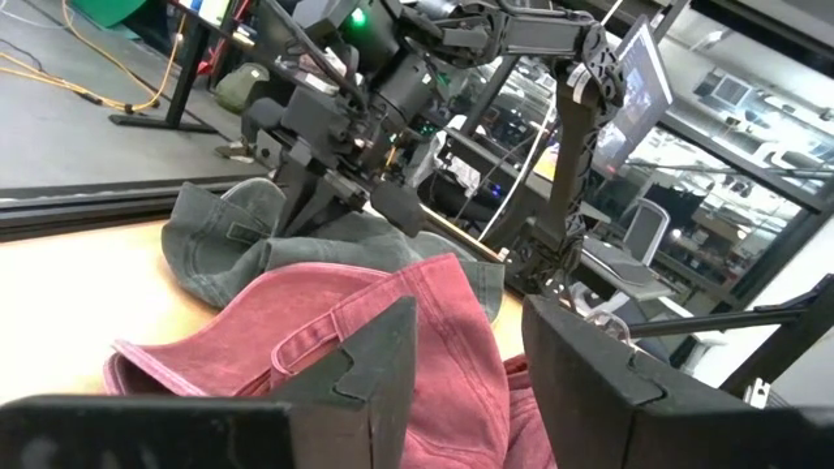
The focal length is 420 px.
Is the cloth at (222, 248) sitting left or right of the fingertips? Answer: left
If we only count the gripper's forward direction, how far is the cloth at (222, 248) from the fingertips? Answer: 255 mm
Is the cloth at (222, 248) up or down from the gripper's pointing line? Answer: down
